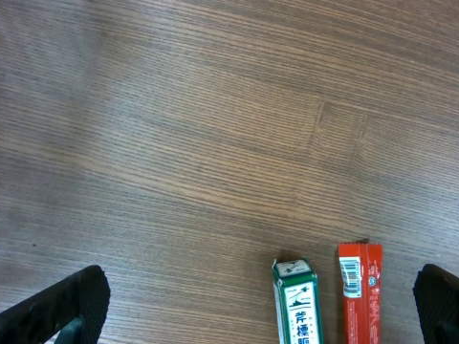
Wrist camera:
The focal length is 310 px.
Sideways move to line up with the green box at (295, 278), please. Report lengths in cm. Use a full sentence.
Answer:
Lining my fingers up with the green box takes a sideways move of 2.4 cm right.
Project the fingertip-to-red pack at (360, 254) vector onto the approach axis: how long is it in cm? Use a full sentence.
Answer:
The forward distance from the fingertips along the gripper's pointing direction to the red pack is 12.3 cm.
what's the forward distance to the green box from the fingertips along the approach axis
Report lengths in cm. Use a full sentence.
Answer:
Ignoring sideways offset, the green box is ahead of the fingertips along the gripper's axis by 9.6 cm.
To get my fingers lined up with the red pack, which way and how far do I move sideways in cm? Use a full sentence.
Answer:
The TCP must translate sideways to align with the red pack, by 7.7 cm right.
